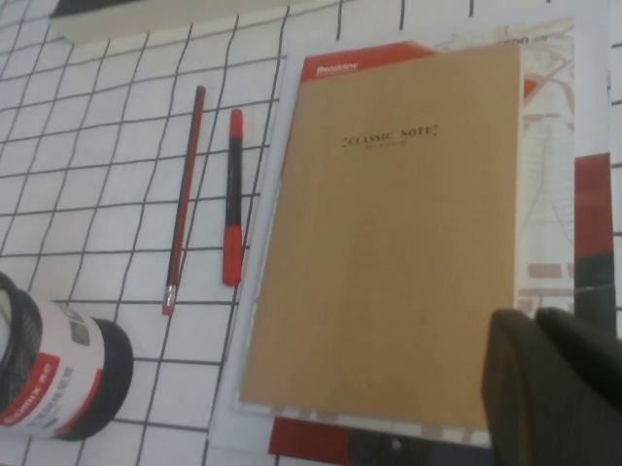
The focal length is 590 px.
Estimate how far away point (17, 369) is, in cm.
31.9
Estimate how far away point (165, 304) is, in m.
0.40
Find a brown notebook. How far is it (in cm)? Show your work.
Position in the image: (398, 222)
Edge pixels: (363, 415), (435, 53)
Size in pixels = sqrt((435 - 363)^2 + (415 - 53)^2) = 369 px
Actual size ≈ 21.1 cm
Depth = focal length * actual size / size in pixels = 590 * 21.1 / 369 = 33.7 cm
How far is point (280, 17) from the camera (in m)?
0.47
